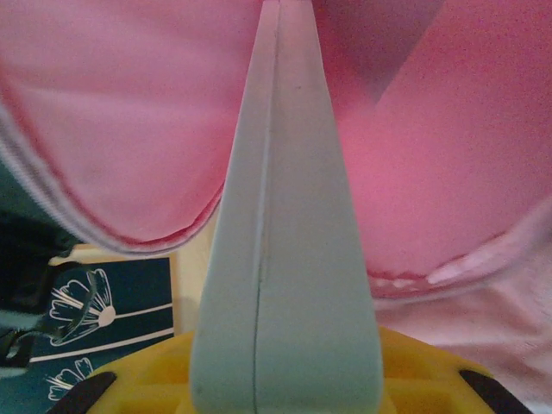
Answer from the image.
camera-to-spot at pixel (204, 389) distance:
53 millimetres
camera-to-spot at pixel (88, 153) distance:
137 millimetres
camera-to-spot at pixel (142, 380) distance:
63 millimetres
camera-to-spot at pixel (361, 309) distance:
58 millimetres
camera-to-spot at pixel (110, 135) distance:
144 millimetres
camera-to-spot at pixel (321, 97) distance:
95 millimetres
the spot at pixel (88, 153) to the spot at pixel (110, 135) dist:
12 millimetres
